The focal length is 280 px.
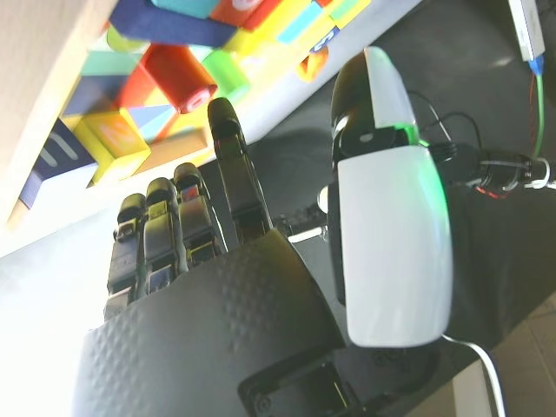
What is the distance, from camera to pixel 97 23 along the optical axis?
7.9 centimetres
